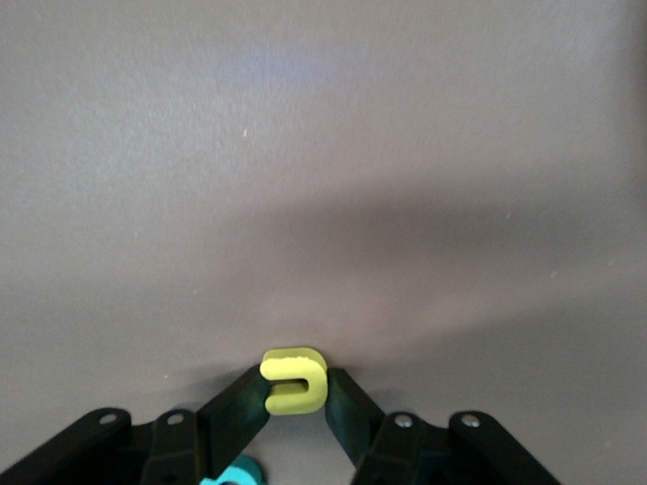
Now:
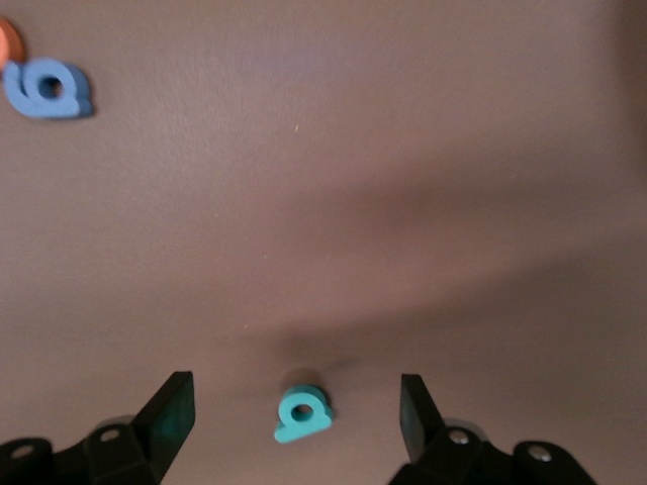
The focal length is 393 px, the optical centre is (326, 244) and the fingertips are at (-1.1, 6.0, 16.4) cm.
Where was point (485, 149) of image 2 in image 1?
[478, 177]
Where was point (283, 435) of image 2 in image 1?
out of view
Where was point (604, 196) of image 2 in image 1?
[610, 243]
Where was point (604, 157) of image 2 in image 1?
[613, 198]
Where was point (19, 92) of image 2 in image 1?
out of view
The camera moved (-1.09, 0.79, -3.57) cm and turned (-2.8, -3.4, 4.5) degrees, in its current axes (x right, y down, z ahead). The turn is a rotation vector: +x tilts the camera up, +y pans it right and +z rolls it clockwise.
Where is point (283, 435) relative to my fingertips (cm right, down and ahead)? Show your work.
Match in image 1: out of view, so can't triangulate
Depth ≈ 20.0 cm
Right of the camera ≈ -2.2 cm
Down from the camera ≈ 9.9 cm
From the fingertips = (right, down, depth) − fingertips = (-2.2, 9.9, 20.0) − (-1.1, 6.0, 16.4) = (-1.1, 3.9, 3.6) cm
Is that point where the fingertips would close? no
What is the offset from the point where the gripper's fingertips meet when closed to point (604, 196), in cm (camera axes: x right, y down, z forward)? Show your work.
Match in image 1: (610, 243)
Lens distortion: small
Corrected for the turn = (610, 243) rotated by (2.8, 3.4, -4.5) degrees = (646, 199)
Parallax in x = 646 − 604 = 42 px
Pixels from centre = 646 − 326 = 320 px
Depth = (focal length × move right − pixels from centre × move ahead) / parallax = (393 × (-1.09) − 320 × (-3.57)) / 42 = (-428.37 − (-1142.4)) / 42 = 714.03 / 42 = 17.0 cm
Right of the camera ≈ 12.2 cm
Down from the camera ≈ -2.1 cm
From the fingertips = (right, down, depth) − fingertips = (12.2, -2.1, 17.0) − (-1.1, 6.0, 16.4) = (13.3, -8.1, 0.6) cm
Is that point where the fingertips would close? no
